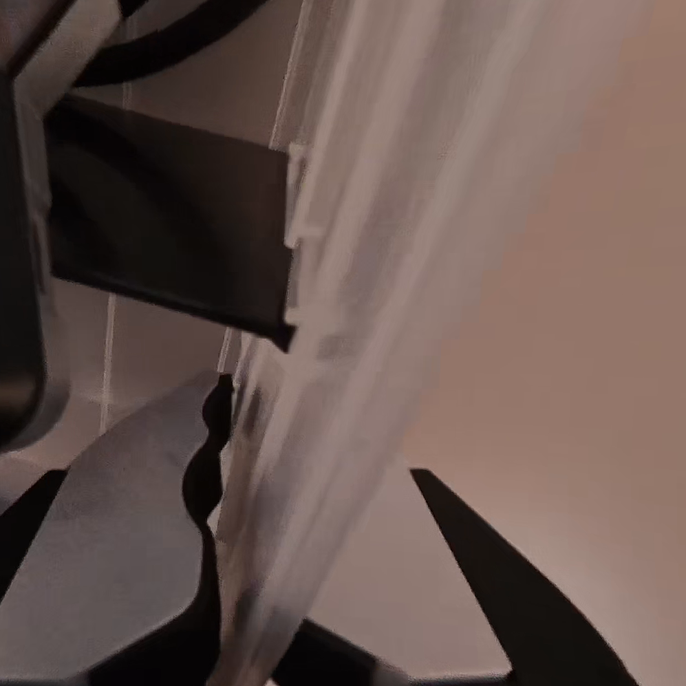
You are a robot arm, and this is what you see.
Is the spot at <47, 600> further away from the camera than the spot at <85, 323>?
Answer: no
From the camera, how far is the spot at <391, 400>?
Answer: approx. 54mm
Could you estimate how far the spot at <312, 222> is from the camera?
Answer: approx. 94mm
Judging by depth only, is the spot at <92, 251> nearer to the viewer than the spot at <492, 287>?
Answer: yes
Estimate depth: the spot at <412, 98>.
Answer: approx. 94mm
